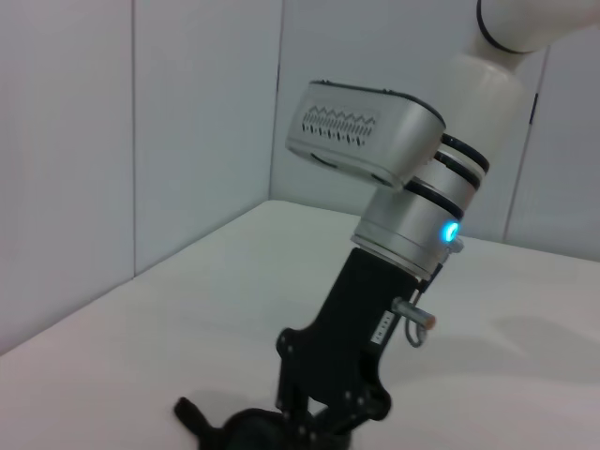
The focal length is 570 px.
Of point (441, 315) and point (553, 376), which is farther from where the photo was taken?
point (441, 315)

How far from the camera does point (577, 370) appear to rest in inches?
22.21

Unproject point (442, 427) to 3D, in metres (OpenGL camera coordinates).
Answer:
(0.119, -0.161, -0.463)

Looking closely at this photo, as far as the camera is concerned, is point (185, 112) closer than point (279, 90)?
Yes

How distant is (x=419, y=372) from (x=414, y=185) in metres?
0.24

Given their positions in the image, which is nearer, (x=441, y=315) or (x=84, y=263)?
(x=84, y=263)

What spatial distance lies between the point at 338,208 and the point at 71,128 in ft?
1.74

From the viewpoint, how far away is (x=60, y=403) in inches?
17.61

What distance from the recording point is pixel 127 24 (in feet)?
1.85

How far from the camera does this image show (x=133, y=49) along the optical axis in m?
0.58

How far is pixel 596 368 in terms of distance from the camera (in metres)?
0.57

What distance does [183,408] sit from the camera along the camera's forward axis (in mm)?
453

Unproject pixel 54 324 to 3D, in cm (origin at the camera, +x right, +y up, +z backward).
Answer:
(-22.9, -9.3, -55.2)

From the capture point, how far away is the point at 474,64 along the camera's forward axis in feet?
1.19

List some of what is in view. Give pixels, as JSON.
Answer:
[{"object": "rag", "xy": [239, 430]}]

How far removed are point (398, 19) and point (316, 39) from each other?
0.13 m

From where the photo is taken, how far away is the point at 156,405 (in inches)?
17.94

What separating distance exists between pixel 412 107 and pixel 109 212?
0.39 meters
